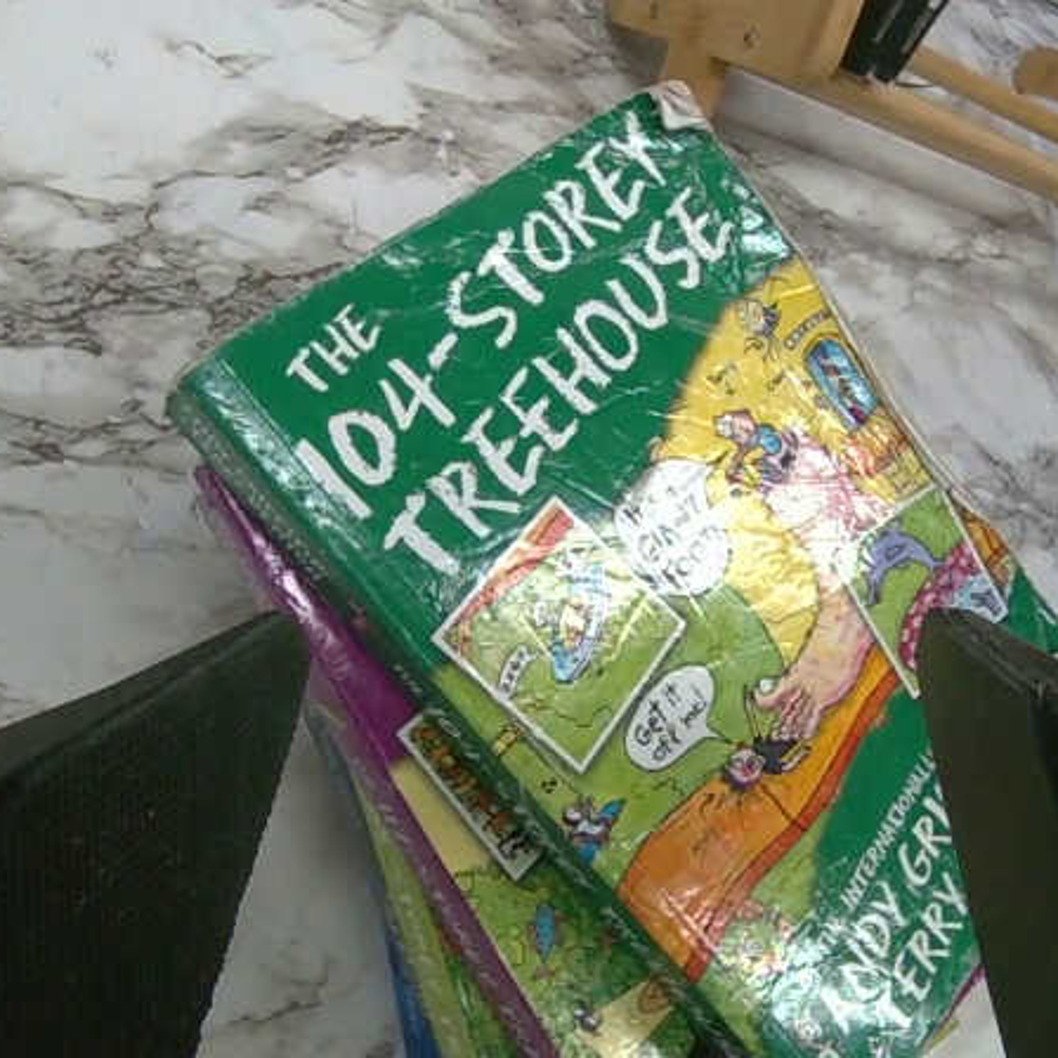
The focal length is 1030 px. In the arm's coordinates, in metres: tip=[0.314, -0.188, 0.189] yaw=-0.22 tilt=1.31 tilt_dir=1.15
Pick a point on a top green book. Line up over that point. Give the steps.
Top green book: at (556, 430)
Going straight down, the gripper lands at: (460, 683)
Error right in the picture ≈ 0.014 m
Error up in the picture ≈ 0.051 m
Picture right, in the arm's axes = (cos(yaw), sin(yaw)) = (cos(-0.22), sin(-0.22)) = (0.976, -0.218)
Picture up, in the arm's axes = (-sin(yaw), cos(yaw)) = (0.218, 0.976)
Move = error right · picture right + error up · picture up = 0.014 · (0.976, -0.218) + 0.051 · (0.218, 0.976) = (0.025, 0.047) m
Target = tip + move = (0.314, -0.188) + (0.025, 0.047) = (0.339, -0.141) m
Distance to move = √(0.025² + 0.047²) = 0.053 m
Lined up already (within 0.02 m)? 0.053 ≥ 0.02, so no
